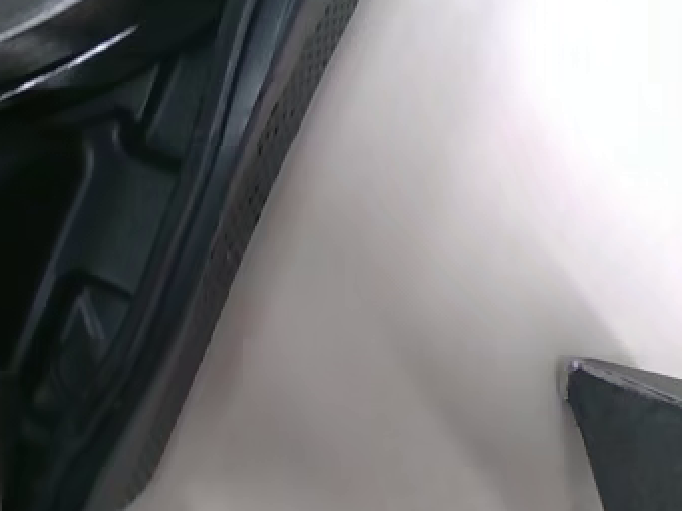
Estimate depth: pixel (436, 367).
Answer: 10.2 cm
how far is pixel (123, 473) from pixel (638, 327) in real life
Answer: 6.6 cm
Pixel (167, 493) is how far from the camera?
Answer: 10.8 cm
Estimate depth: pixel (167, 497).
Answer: 10.8 cm
